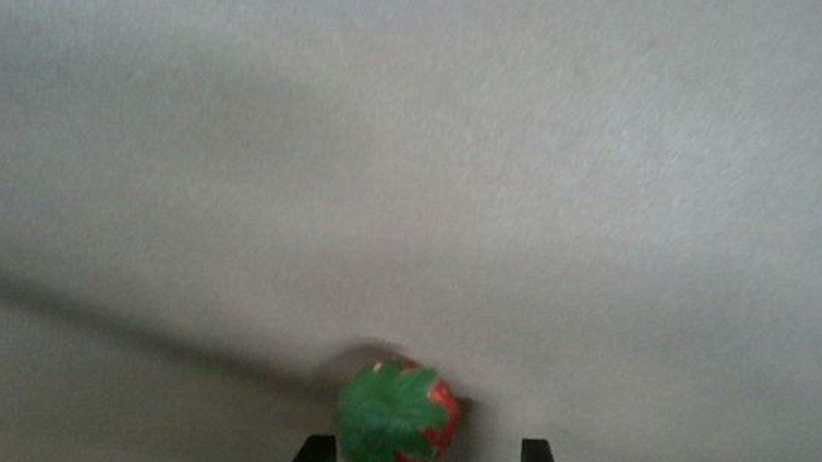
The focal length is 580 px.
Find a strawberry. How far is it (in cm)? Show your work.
Pixel: (397, 414)
Edge pixels: (337, 420), (457, 420)
Apparent size = 457 - 337 = 120 px
Real size ≈ 2.9 cm
Depth = focal length · real size / apparent size = 580 · 2.9 / 120 = 14.0 cm
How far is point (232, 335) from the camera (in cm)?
14.4
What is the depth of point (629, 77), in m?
0.148
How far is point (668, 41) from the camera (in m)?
0.148
